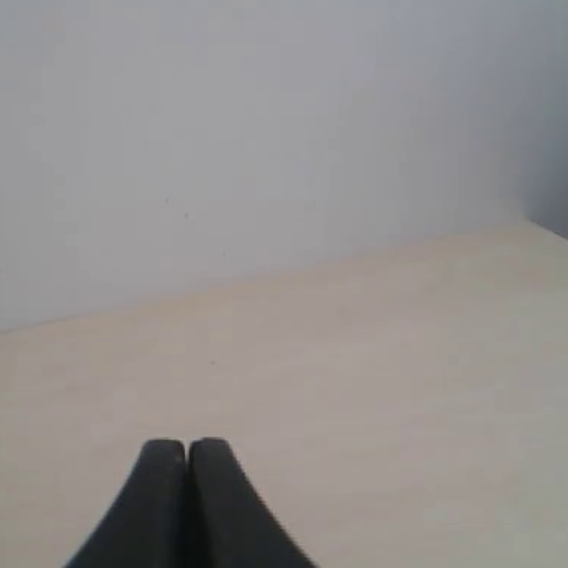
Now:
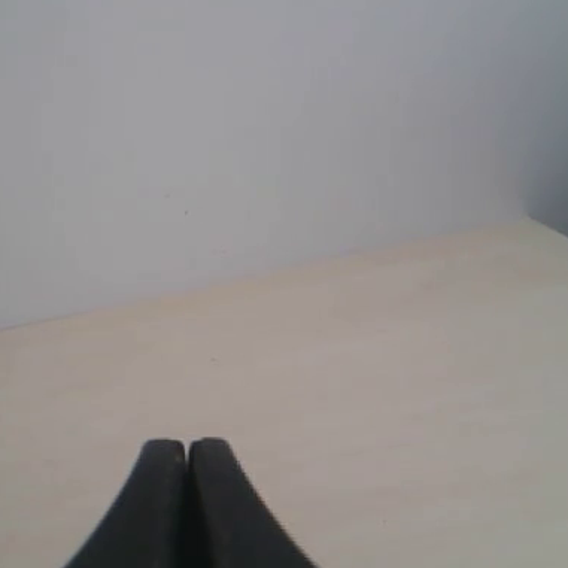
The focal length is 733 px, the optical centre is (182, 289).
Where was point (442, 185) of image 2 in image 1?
[441, 188]
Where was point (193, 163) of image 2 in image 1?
[192, 166]
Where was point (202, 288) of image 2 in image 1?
[201, 291]
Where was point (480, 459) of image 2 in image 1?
[480, 462]
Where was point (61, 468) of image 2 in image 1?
[61, 471]
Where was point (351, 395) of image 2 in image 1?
[350, 398]
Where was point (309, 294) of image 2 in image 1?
[308, 297]
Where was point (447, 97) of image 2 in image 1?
[446, 100]
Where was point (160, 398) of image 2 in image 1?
[159, 401]
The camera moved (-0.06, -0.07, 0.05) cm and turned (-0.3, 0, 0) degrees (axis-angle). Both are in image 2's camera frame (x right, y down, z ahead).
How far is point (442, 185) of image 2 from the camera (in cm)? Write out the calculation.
Match in image 1: (441, 188)
Lens distortion: small
With the camera's turn undone = (441, 188) rotated by (0.3, 0, 0) degrees = (441, 184)
Shift in x = 441 - 442 = -1 px, too small to triangulate
Estimated depth ≈ 70.3 cm
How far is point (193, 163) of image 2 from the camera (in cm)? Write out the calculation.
Match in image 1: (192, 166)
Lens distortion: small
With the camera's turn undone = (192, 166) rotated by (0.3, 0, 0) degrees = (192, 162)
Shift in x = 192 - 193 = -1 px, too small to triangulate
Estimated depth ≈ 65.7 cm
